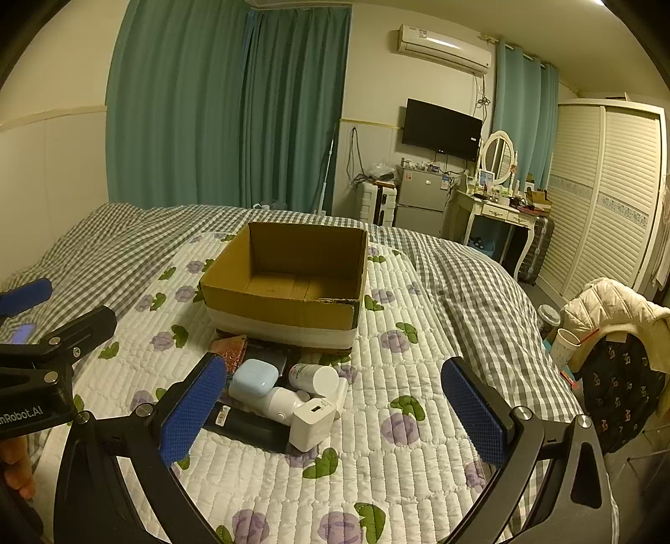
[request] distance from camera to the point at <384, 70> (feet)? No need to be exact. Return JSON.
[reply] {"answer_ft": 6}
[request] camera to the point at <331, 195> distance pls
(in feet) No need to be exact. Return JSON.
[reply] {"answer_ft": 8}
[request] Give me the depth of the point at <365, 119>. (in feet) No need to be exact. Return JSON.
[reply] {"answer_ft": 6}
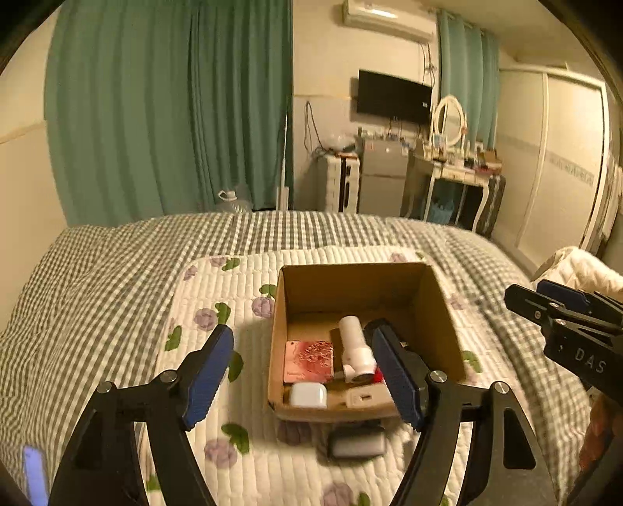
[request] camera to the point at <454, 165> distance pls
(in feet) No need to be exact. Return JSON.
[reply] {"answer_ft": 6}
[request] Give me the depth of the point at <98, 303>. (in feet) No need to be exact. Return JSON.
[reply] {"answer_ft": 1}
